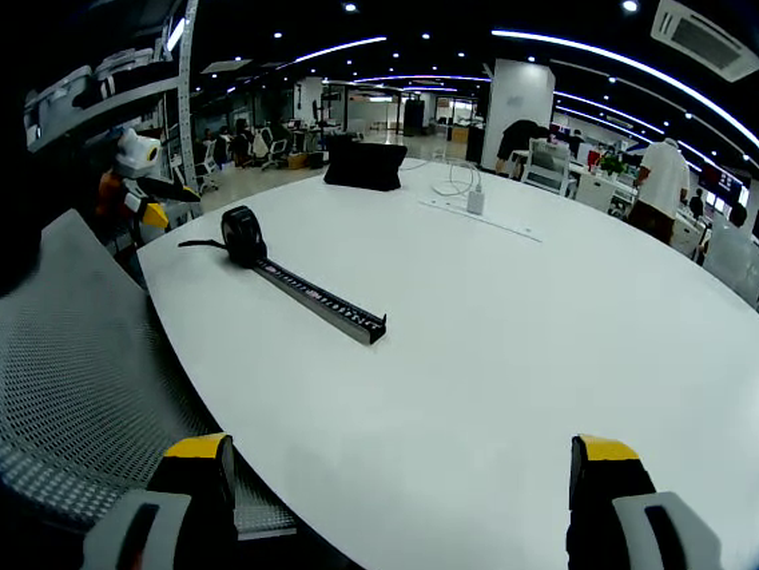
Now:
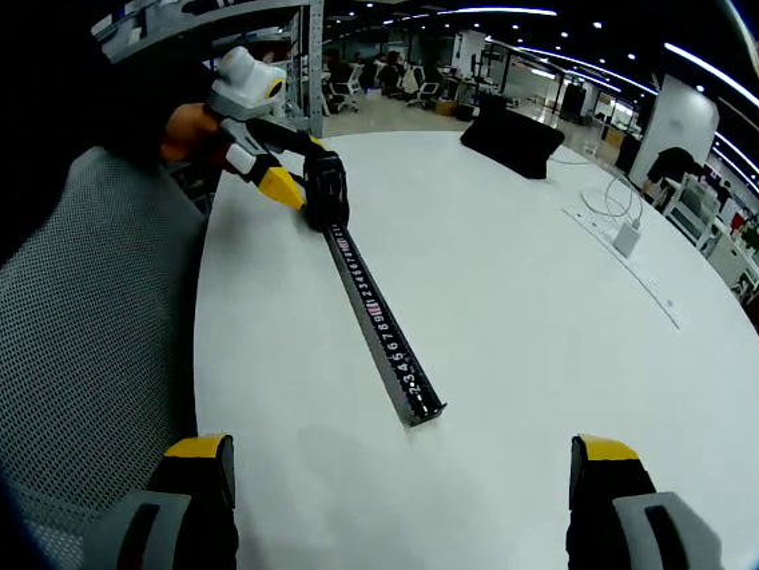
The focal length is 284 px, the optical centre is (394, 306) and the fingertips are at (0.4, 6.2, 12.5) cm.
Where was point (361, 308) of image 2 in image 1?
[303, 298]
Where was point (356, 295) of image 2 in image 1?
[295, 292]
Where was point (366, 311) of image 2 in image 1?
[307, 297]
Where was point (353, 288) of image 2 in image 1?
[291, 290]
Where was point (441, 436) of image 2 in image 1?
[394, 344]
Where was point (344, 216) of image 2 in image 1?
[263, 252]
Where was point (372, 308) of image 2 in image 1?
[310, 294]
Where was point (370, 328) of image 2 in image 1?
[316, 303]
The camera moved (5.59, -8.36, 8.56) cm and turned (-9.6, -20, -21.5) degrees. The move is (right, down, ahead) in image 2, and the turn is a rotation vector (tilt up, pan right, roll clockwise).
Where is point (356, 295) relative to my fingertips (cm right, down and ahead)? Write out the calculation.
Same point in image 1: (295, 292)
Lens distortion: small
Corrected for the turn = (295, 292) rotated by (9.6, 20, 21.5) degrees = (415, 229)
Disparity in y = 229 - 295 = -66 px
Pixels from centre = 229 - 306 = -77 px
Depth = (focal length * move down - pixels from centre * move ahead) / disparity = (284 * (-8.36) - (-77) * 8.56) / (-66) = (-2374.24 - (-659.12)) / (-66) = -1715.12 / (-66) = 26.0 cm
Right of the camera = (x - centre x) * depth / focal length = (356 - 394) * 26.0 / 284 = -3.5 cm
Down from the camera = (y - centre y) * depth / focal length = (295 - 306) * 26.0 / 284 = -1.0 cm
Offset = (right, down, depth) - fingertips = (-3.5, -1.0, 26.0) - (0.4, 6.2, 12.5) = (-3.9, -7.2, 13.5) cm
Between the fingers? no
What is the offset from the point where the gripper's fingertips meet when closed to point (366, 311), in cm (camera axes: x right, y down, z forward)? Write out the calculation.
Same point in image 1: (307, 297)
Lens distortion: small
Corrected for the turn = (307, 297) rotated by (9.6, 20, 21.5) degrees = (424, 238)
Disparity in y = 238 - 311 = -73 px
Pixels from centre = 238 - 306 = -68 px
Depth = (focal length * move down - pixels from centre * move ahead) / disparity = (284 * (-8.36) - (-68) * 8.56) / (-73) = (-2374.24 - (-582.08)) / (-73) = -1792.16 / (-73) = 24.6 cm
Right of the camera = (x - centre x) * depth / focal length = (366 - 394) * 24.6 / 284 = -2.4 cm
Down from the camera = (y - centre y) * depth / focal length = (311 - 306) * 24.6 / 284 = 0.4 cm
Offset = (right, down, depth) - fingertips = (-2.4, 0.4, 24.6) - (0.4, 6.2, 12.5) = (-2.8, -5.8, 12.1) cm
Between the fingers? no
